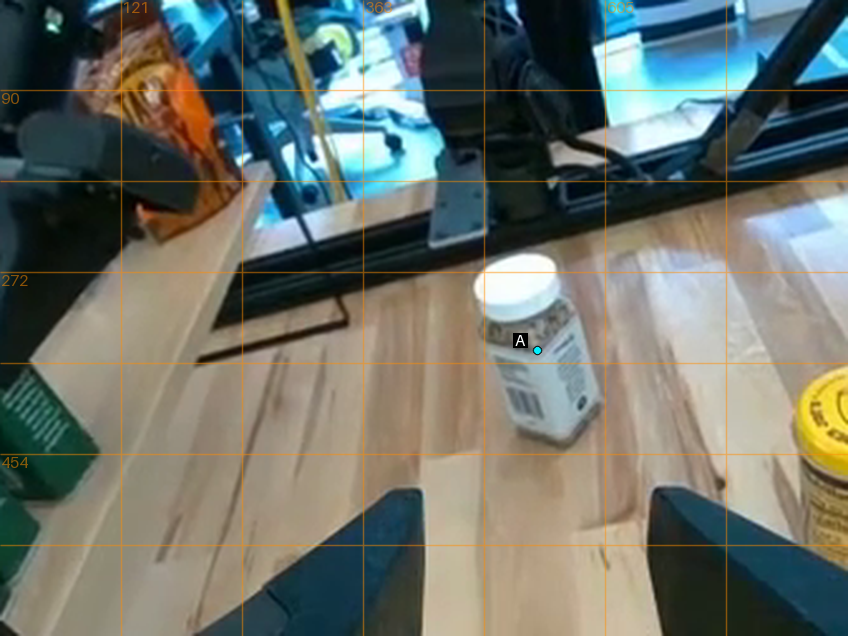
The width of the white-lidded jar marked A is 2.0in.
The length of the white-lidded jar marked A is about 4.4in.
